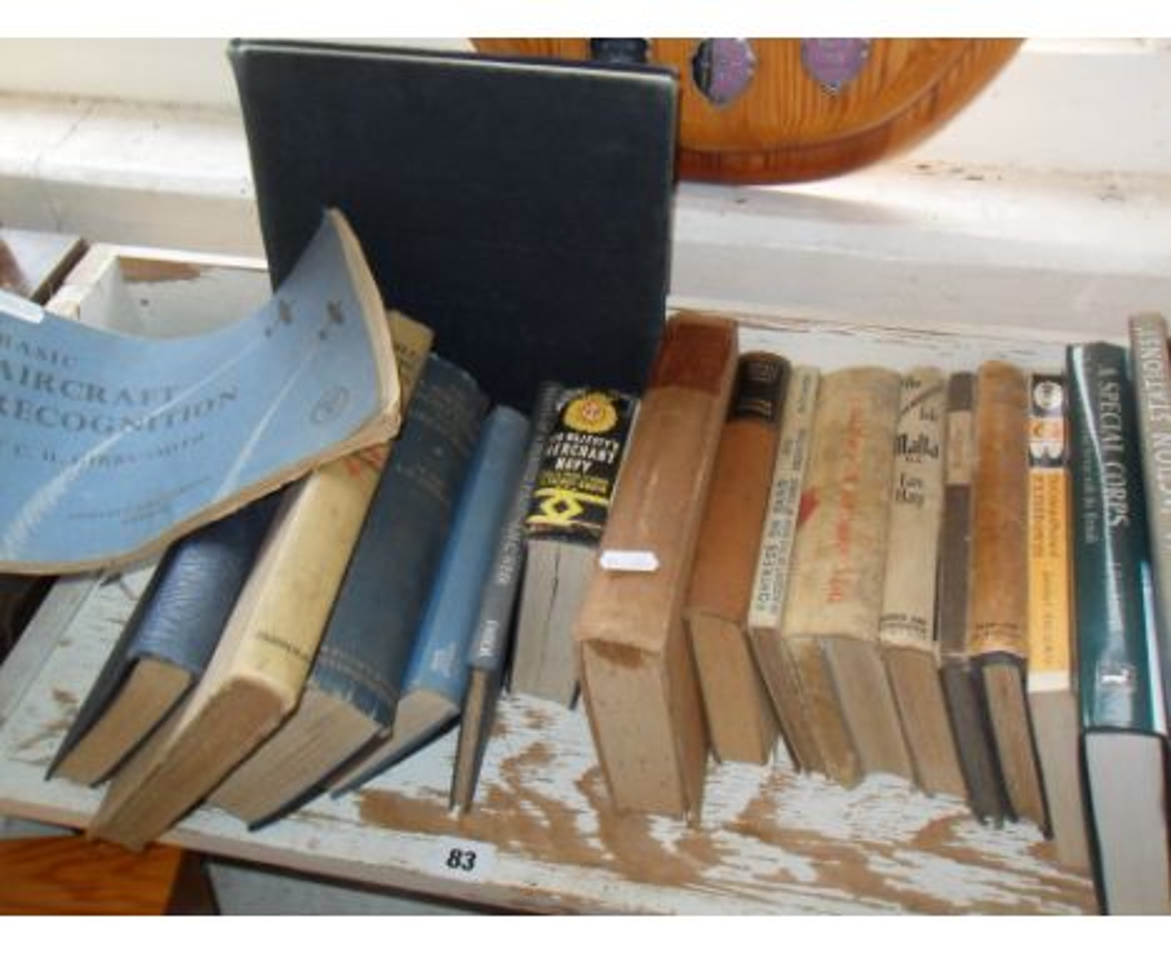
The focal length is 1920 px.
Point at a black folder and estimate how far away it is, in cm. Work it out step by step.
Location: (479, 196)
Opposite edges: (233, 66), (664, 286)
Size in the image = √((664 − 233)² + (286 − 66)²) = 484 px
Real size ≈ 21.1 cm
Distance from the camera = focal length × real size ÷ size in the image = 1920 × 21.1 ÷ 484 = 83.7 cm
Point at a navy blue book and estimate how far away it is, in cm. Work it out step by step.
Location: (371, 606)
Opposite edges: (266, 822), (471, 381)
Size in the image = √((471 − 266)² + (822 − 381)²) = 486 px
Real size ≈ 20.6 cm
Distance from the camera = focal length × real size ÷ size in the image = 1920 × 20.6 ÷ 486 = 81.4 cm
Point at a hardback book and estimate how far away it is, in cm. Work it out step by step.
Location: (256, 639)
Opposite edges: (136, 844), (426, 329)
Size in the image = √((426 − 136)² + (844 − 329)²) = 591 px
Real size ≈ 24.0 cm
Distance from the camera = focal length × real size ÷ size in the image = 1920 × 24.0 ÷ 591 = 78.0 cm
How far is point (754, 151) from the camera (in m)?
0.913
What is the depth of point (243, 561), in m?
0.819
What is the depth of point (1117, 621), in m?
0.743
